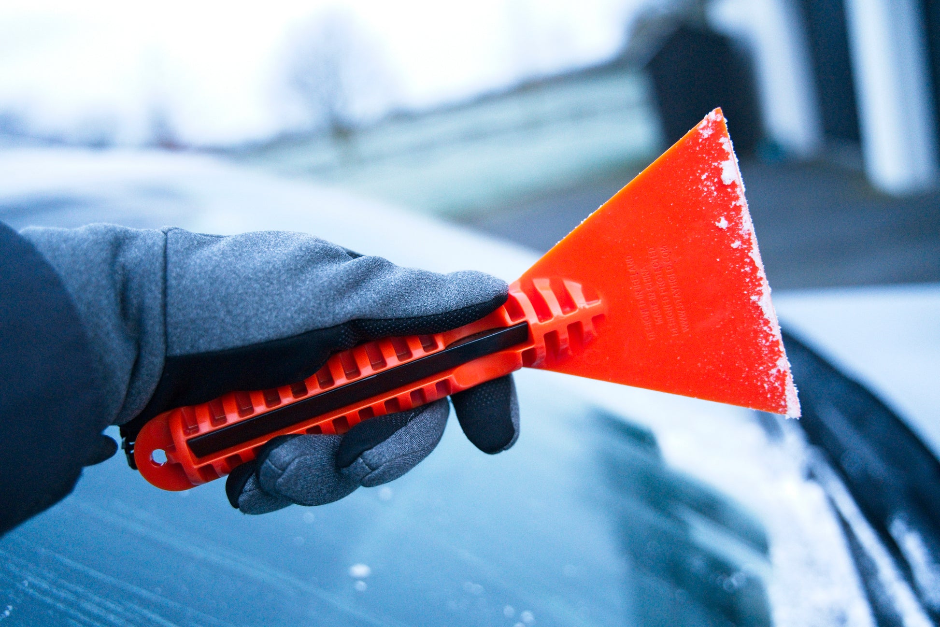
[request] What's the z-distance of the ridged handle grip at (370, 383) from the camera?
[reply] 30.0 cm.
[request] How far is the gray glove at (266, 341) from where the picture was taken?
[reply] 28.3 cm.
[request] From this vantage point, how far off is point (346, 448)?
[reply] 29.7 cm.
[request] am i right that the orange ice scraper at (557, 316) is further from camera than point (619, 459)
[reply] No.
